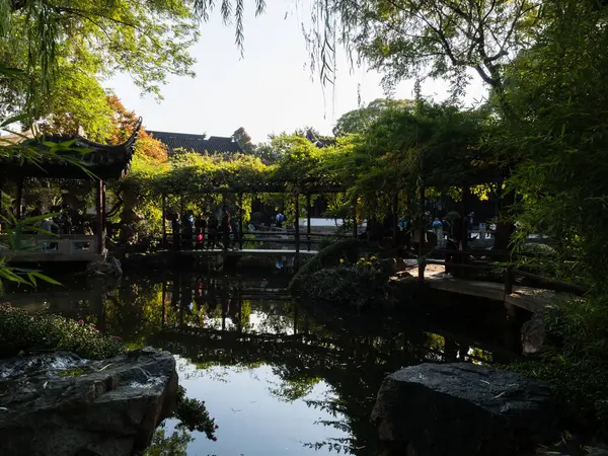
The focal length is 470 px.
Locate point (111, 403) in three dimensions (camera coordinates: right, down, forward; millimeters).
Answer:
(-1486, 1361, 3637)

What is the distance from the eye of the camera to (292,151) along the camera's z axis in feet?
42.2

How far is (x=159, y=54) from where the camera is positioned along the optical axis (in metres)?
11.2

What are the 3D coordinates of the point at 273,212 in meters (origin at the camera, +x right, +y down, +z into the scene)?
(-1.58, -0.80, 24.05)

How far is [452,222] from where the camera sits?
975 cm

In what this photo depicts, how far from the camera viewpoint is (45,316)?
566 centimetres

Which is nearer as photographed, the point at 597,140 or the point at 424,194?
the point at 597,140

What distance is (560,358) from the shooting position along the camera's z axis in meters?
3.64

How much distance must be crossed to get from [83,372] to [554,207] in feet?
13.1

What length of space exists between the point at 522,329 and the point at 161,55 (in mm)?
9669

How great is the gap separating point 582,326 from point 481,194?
8586 millimetres

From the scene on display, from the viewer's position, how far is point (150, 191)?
15188 millimetres

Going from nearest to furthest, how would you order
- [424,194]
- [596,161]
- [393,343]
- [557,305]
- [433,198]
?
[596,161]
[557,305]
[393,343]
[424,194]
[433,198]

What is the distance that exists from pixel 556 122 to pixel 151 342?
605 cm

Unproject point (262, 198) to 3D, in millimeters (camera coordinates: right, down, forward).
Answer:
(-1356, -988, 15523)

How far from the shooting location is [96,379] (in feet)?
12.6

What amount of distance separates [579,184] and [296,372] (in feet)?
13.5

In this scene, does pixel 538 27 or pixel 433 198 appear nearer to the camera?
pixel 538 27

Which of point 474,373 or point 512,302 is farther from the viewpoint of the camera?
point 512,302

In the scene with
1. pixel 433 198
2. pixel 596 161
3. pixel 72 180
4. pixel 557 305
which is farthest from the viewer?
pixel 72 180

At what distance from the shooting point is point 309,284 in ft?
34.4

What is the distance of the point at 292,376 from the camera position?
5758 millimetres

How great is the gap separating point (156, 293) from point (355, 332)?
5388 millimetres
